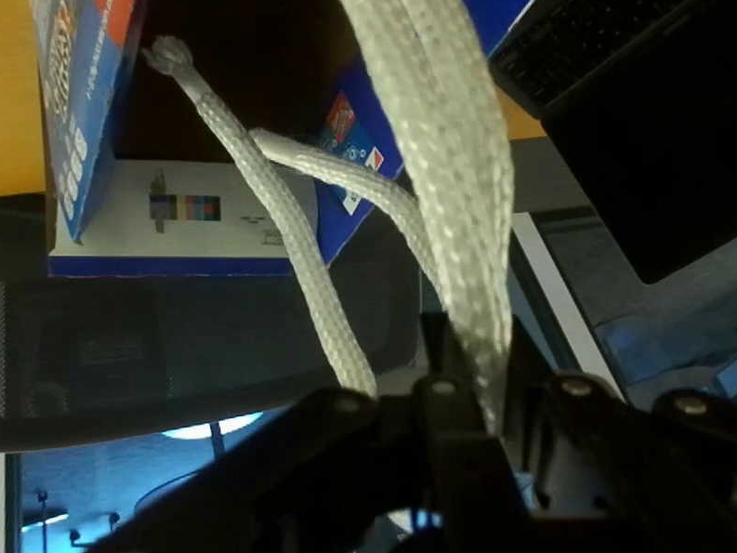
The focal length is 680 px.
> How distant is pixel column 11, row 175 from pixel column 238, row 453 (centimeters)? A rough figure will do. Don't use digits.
Fifty-nine centimetres.
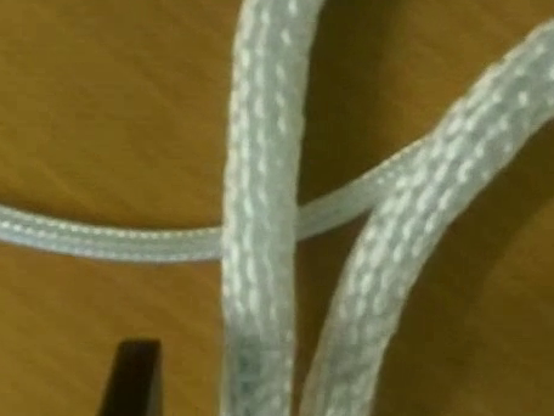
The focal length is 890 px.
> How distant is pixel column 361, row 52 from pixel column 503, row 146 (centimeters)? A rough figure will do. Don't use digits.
Three centimetres.
